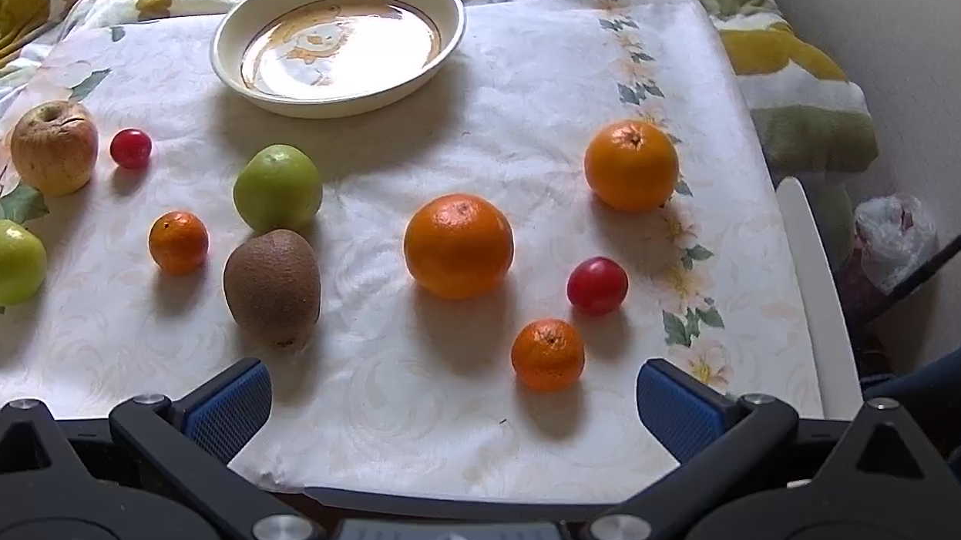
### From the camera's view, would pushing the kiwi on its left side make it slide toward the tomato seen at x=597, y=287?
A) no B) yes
B)

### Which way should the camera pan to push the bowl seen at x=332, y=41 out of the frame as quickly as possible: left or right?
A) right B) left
A)

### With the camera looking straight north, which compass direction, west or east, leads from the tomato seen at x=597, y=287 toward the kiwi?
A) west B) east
A)

